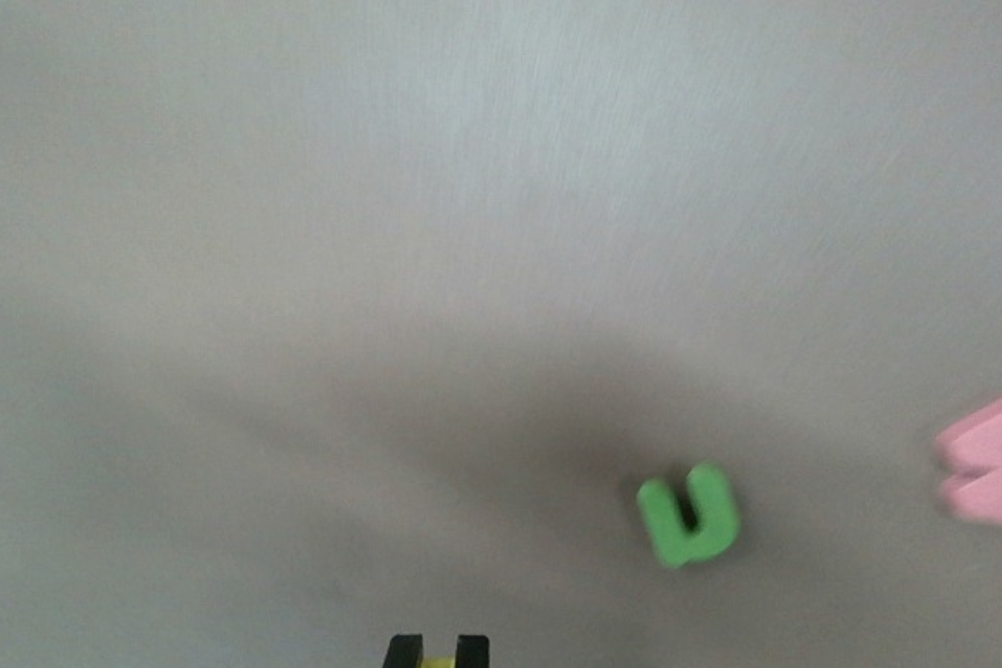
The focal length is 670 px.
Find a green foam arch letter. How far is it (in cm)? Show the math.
Position in the image: (678, 544)
Endpoints: (646, 530), (733, 501)
Size in the image = sqrt((733 - 646)^2 + (530 - 501)^2) = 92 px
Physical size: about 2.5 cm
Depth = focal length * physical size / size in the image = 670 * 2.5 / 92 = 18.2 cm
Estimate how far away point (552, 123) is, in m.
0.171
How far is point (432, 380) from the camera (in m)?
0.192
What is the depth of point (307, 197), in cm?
18.2
